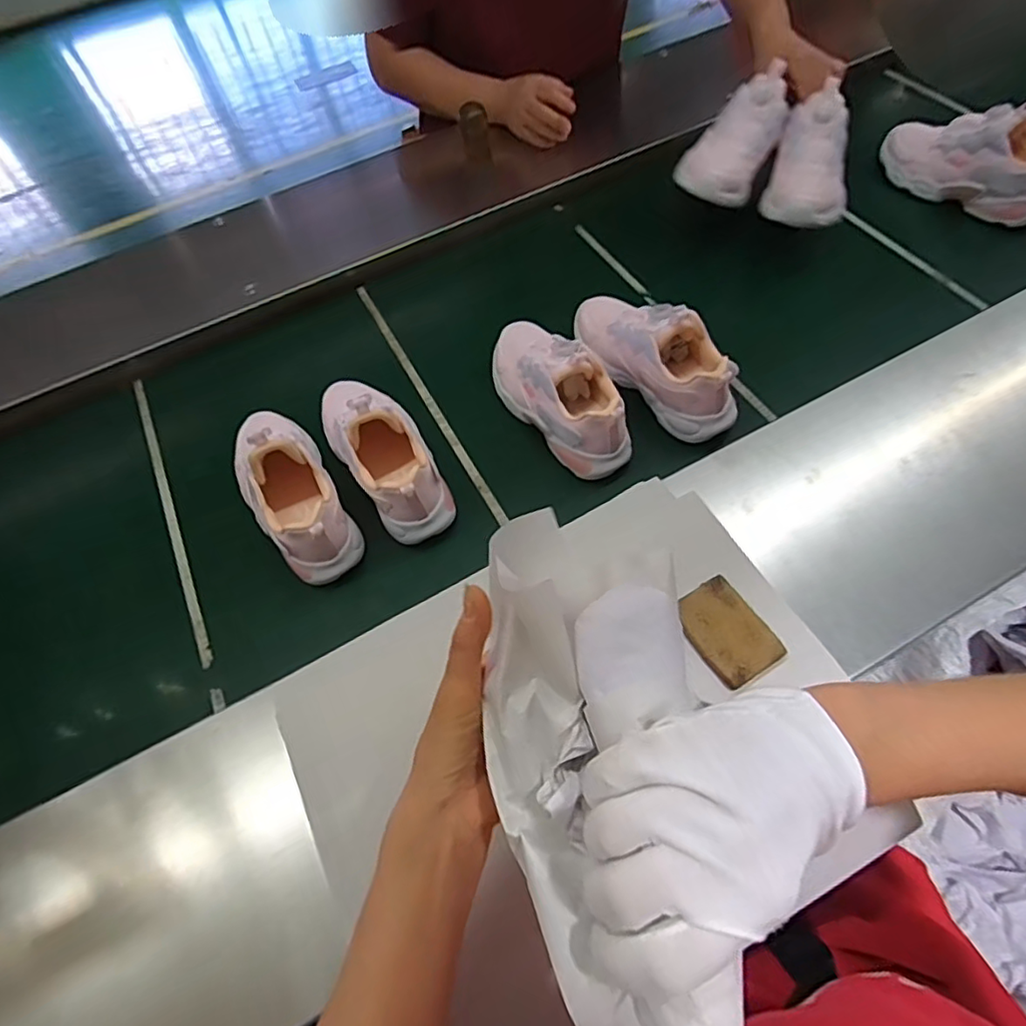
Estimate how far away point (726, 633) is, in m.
0.43
